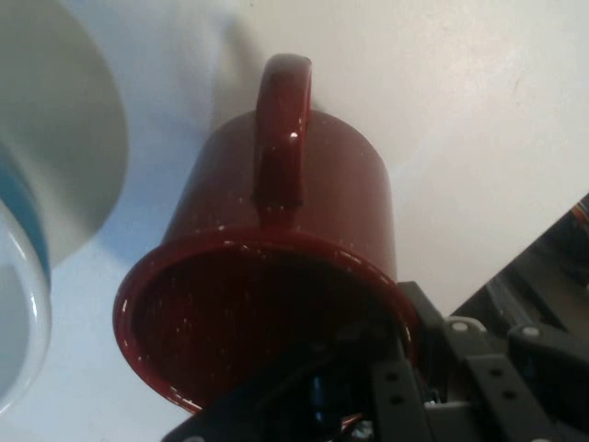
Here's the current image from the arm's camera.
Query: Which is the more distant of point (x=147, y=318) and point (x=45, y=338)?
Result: point (x=45, y=338)
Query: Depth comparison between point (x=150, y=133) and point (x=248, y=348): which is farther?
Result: point (x=150, y=133)
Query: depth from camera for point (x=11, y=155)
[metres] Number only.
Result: 0.252
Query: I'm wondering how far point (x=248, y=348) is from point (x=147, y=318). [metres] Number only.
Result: 0.045
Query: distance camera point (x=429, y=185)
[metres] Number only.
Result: 0.278
